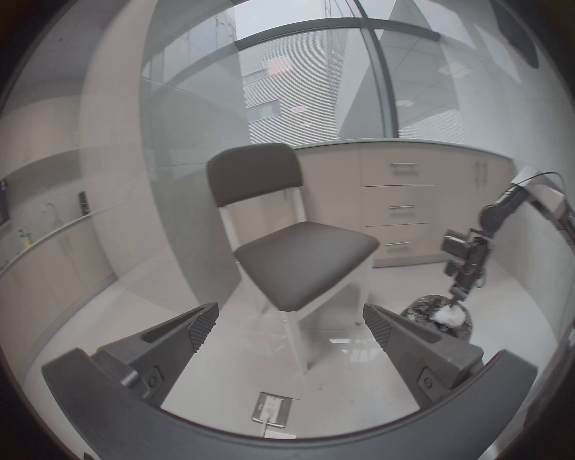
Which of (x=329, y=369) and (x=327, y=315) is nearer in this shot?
(x=329, y=369)

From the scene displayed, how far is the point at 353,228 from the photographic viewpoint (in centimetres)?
83.8

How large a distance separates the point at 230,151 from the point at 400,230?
0.94 metres

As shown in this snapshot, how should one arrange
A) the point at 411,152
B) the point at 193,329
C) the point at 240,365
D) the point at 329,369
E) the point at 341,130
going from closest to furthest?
1. the point at 193,329
2. the point at 329,369
3. the point at 240,365
4. the point at 411,152
5. the point at 341,130

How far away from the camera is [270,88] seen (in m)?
1.06

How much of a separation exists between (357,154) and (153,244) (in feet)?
3.46

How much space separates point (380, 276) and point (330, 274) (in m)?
0.76

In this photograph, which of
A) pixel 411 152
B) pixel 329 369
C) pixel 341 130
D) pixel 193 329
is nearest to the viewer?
pixel 193 329

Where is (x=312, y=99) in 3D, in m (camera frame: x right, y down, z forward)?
(0.213, -1.108, 1.050)

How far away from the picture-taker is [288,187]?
0.65 meters

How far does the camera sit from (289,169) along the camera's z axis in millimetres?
630

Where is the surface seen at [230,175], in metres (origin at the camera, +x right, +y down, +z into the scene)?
(-0.194, -0.190, 0.499)

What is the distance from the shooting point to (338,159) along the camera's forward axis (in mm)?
710

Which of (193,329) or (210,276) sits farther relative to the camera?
(210,276)

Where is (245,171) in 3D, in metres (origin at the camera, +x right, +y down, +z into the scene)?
(-0.149, -0.215, 0.526)

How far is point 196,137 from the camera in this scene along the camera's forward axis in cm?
65.1

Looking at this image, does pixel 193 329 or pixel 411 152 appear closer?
pixel 193 329

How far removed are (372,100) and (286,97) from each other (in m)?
0.73

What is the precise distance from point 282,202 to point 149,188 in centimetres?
64.0

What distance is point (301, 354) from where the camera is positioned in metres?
0.39

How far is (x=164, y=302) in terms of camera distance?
790 millimetres

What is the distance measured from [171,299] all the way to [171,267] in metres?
0.32

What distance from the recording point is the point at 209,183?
0.48 metres
